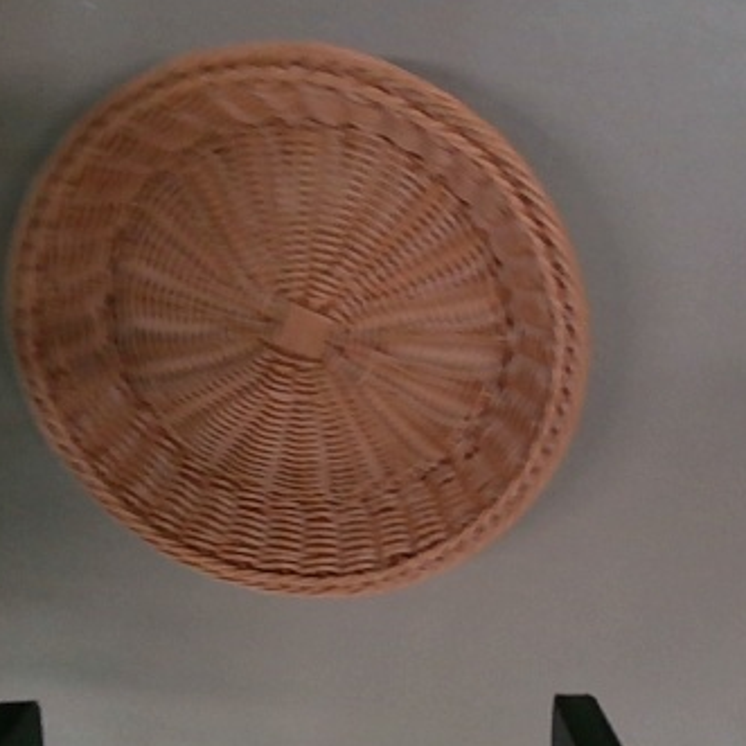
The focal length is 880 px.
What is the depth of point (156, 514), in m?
0.496
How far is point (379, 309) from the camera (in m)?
0.471
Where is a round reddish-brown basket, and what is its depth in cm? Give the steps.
Location: (300, 318)
Edge pixels: (36, 187), (562, 450)
Span in pixels = √((562 − 36)² + (450 − 187)²) = 588 px
Real span ≈ 28.7 cm
Depth = focal length × real span ÷ span in pixels = 880 × 28.7 ÷ 588 = 43.0 cm
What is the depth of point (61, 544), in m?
0.565
